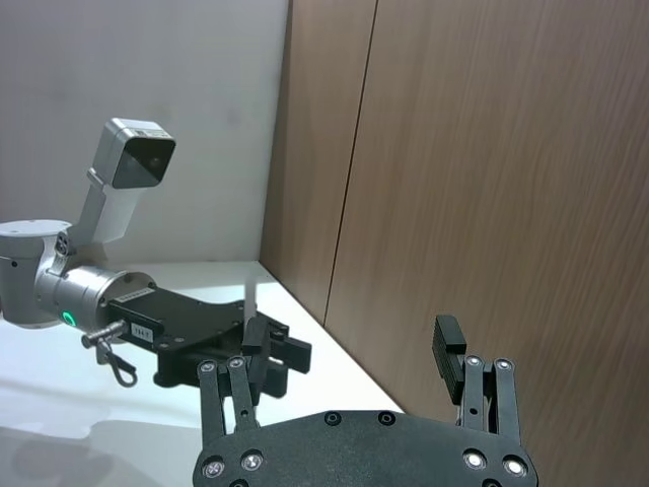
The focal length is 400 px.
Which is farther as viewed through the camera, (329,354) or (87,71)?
(87,71)

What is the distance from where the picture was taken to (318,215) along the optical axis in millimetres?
752

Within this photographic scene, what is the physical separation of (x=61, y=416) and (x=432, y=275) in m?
0.462

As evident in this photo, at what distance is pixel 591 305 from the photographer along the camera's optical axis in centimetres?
33.5

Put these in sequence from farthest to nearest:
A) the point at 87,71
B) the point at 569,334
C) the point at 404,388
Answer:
the point at 87,71 → the point at 404,388 → the point at 569,334

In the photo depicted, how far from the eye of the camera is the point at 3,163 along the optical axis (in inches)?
28.29

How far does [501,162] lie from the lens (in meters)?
0.410

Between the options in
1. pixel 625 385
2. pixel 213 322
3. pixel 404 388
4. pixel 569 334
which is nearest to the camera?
pixel 213 322

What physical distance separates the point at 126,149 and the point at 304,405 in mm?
402

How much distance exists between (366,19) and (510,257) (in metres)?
0.428

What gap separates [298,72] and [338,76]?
16.8 cm

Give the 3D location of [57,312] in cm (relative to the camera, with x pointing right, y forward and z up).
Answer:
(-20.7, 30.3, -5.3)

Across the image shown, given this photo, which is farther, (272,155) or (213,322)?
(272,155)

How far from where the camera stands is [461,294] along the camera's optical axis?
0.458 metres

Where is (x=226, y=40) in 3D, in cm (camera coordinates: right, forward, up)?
(-20.4, 81.0, 41.7)

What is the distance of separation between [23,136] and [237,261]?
1.618 feet

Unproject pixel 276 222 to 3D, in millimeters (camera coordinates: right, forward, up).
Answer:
(-117, 931, 49)

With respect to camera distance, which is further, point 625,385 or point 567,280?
point 567,280

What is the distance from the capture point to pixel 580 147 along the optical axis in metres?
0.341

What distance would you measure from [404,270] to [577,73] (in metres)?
0.297

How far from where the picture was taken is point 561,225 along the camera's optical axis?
0.357m

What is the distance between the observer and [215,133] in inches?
34.19

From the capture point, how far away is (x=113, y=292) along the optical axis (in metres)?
0.290
